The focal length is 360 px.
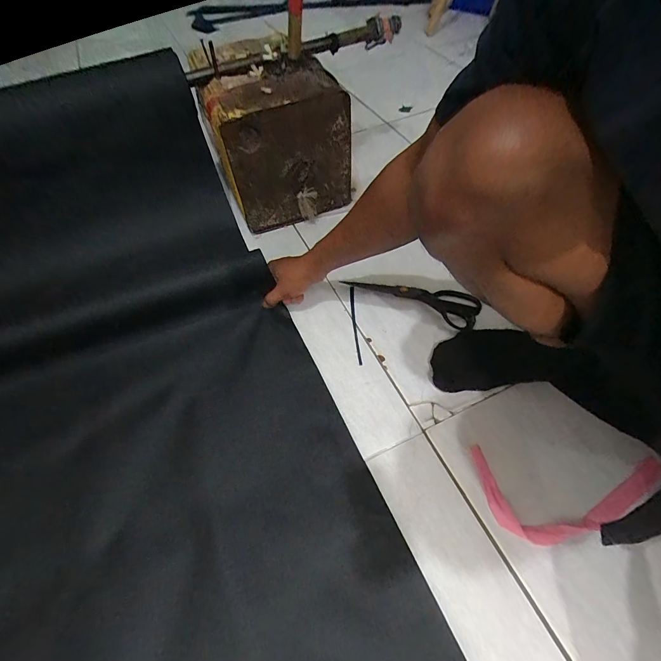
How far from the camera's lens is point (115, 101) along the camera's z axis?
62.5cm

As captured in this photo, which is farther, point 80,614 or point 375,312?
point 375,312

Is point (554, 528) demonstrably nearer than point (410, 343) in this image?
Yes

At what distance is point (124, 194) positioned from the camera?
72.0 centimetres

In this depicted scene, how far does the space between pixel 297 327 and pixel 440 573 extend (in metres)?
0.401

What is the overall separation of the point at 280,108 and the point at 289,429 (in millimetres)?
519

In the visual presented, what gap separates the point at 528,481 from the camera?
0.468 metres

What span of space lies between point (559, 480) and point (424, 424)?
0.585 ft

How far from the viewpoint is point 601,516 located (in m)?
0.438

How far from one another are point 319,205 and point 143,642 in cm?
74.9

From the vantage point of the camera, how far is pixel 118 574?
0.421 metres

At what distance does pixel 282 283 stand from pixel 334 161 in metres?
0.311

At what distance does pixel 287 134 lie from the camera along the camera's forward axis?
2.071 ft

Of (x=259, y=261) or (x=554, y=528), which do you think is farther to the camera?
(x=259, y=261)

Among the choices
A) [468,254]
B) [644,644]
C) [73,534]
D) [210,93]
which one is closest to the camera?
[468,254]

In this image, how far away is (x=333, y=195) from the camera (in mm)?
793

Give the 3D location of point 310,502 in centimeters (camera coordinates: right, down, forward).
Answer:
(-2.6, 22.1, 46.4)

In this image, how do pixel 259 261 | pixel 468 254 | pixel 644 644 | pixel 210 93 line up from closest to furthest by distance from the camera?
pixel 468 254 → pixel 644 644 → pixel 259 261 → pixel 210 93

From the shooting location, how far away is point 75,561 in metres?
0.431

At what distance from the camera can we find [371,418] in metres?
0.529

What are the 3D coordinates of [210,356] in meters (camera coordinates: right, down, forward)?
(-0.197, 0.043, 0.590)

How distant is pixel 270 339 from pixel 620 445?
0.520 meters

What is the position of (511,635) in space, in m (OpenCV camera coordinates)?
(0.195, 0.329, 0.389)
